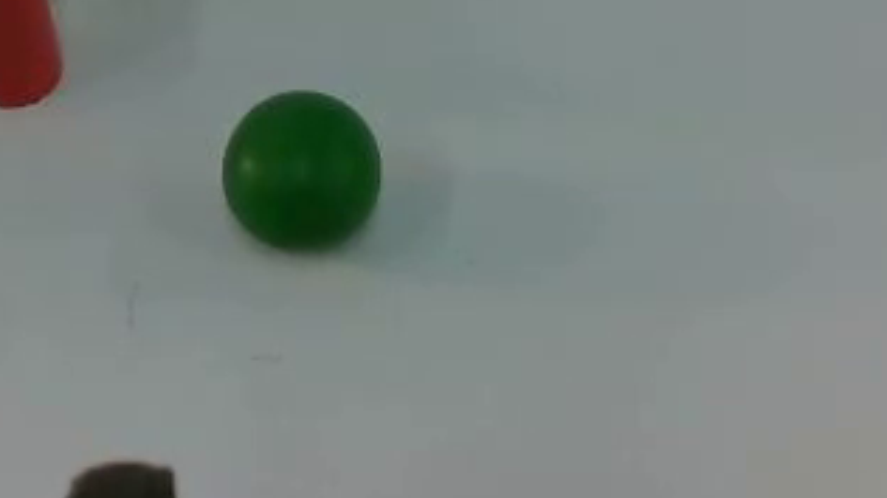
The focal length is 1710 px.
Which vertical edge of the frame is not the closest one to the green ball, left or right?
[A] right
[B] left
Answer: A
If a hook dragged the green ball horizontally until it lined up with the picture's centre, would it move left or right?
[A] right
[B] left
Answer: A
